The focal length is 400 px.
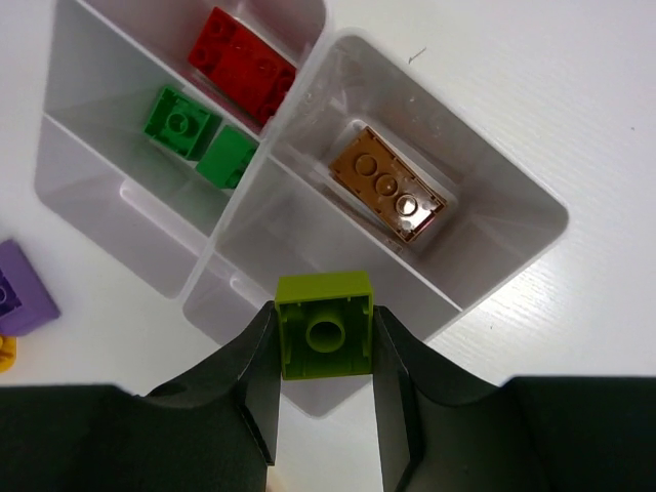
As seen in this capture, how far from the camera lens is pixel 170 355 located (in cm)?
28.6

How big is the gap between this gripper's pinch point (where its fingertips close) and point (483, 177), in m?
0.08

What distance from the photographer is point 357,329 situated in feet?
0.47

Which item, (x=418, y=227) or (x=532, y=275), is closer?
(x=418, y=227)

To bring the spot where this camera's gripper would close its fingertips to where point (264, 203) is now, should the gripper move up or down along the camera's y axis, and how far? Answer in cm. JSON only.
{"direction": "up", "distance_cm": 4.5}

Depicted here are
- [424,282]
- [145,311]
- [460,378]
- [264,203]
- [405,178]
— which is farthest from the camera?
[145,311]

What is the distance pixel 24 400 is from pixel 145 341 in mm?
281

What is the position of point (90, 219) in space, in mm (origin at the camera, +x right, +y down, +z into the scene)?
(-133, -17, 217)

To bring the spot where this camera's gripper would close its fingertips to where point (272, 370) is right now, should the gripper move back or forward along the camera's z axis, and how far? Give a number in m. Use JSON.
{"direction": "back", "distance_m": 0.041}

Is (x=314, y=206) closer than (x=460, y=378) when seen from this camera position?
No

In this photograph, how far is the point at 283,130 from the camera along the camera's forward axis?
5.52 inches

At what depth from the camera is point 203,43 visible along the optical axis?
0.21 meters

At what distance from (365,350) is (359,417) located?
0.538 ft

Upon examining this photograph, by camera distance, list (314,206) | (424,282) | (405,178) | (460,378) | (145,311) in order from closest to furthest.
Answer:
(460,378) → (424,282) → (405,178) → (314,206) → (145,311)

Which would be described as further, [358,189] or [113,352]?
[113,352]

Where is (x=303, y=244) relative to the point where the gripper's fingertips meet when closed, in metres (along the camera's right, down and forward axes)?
(-0.018, -0.026, 0.112)

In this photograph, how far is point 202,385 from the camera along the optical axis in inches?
2.88

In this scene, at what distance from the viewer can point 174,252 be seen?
252 millimetres

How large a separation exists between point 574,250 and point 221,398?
0.26 meters

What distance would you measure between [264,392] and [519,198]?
107 millimetres

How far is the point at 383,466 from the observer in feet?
0.38

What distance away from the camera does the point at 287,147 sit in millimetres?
161

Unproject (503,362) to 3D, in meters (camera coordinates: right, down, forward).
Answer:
(0.113, 0.075, 0.269)

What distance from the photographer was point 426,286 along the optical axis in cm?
15.2

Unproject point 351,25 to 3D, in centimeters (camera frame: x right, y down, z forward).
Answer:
(0.9, -13.7, 24.3)

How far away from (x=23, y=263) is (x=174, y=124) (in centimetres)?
15.2

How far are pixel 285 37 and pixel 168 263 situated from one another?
148 millimetres
